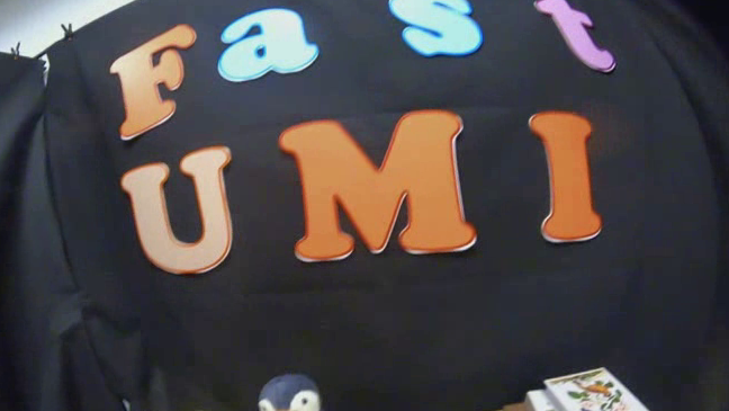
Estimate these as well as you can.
Q: Depth of the surface at x=448, y=246 from the viewer? Tell me briefly.
A: The z-distance from the camera to the surface at x=448, y=246 is 0.727 meters.
Q: Depth of the surface at x=413, y=28 from the viewer? Tell me briefly.
A: The z-distance from the camera to the surface at x=413, y=28 is 0.736 meters.
Q: Depth of the surface at x=370, y=66 from the viewer? Tell me briefly.
A: The z-distance from the camera to the surface at x=370, y=66 is 0.750 meters.
Q: Depth of the surface at x=263, y=309 from the viewer? Tell me briefly.
A: The z-distance from the camera to the surface at x=263, y=309 is 0.784 meters.
Q: Depth of the surface at x=323, y=376 from the viewer? Tell me briefly.
A: The z-distance from the camera to the surface at x=323, y=376 is 0.756 meters.
